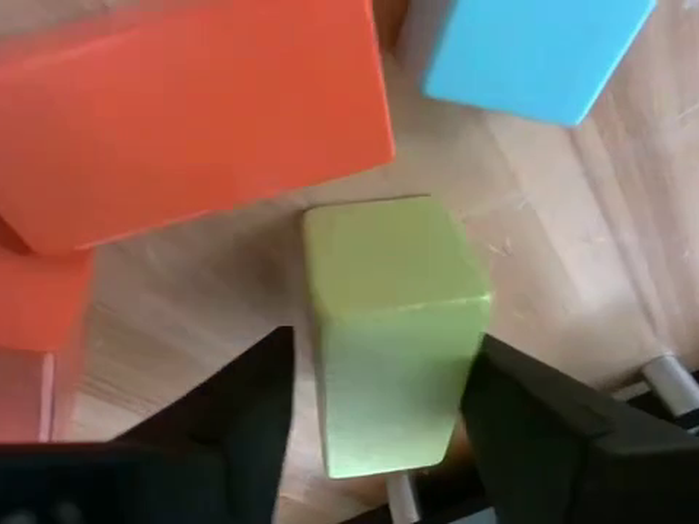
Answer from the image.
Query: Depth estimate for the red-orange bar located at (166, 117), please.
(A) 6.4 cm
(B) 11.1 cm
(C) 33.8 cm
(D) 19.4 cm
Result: (A) 6.4 cm
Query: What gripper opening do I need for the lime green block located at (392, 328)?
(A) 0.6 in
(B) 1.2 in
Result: (B) 1.2 in
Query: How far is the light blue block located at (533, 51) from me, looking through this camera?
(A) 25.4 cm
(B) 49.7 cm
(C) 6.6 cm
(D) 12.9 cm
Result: (C) 6.6 cm
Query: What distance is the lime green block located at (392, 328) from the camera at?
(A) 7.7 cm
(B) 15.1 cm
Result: (A) 7.7 cm
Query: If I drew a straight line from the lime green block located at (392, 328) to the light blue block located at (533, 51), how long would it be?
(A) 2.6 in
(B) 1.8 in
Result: (B) 1.8 in
